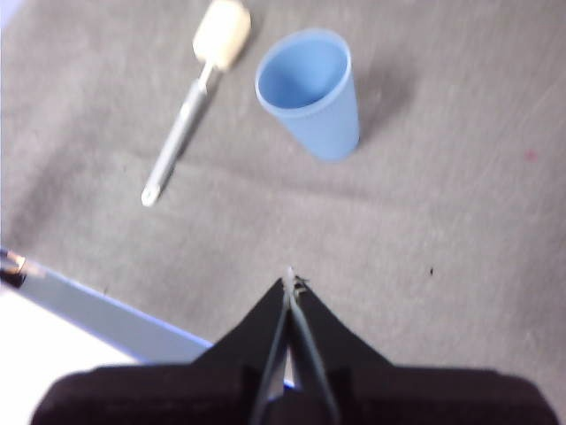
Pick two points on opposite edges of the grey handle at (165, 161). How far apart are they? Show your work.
True span ≈ 16.6 cm
Edge pixels: (145, 205), (202, 84)
Span in pixels = √((202 - 145)² + (205 - 84)²) = 134 px
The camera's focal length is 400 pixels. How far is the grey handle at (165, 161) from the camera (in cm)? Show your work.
Depth = focal length · true span / span in pixels = 400 · 16.6 / 134 = 49.6 cm
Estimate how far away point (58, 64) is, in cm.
66.2
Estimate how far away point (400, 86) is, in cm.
41.7
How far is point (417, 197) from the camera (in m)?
0.369
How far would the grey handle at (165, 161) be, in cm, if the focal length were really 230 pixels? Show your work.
Depth = focal length · true span / span in pixels = 230 · 16.6 / 134 = 28.5 cm
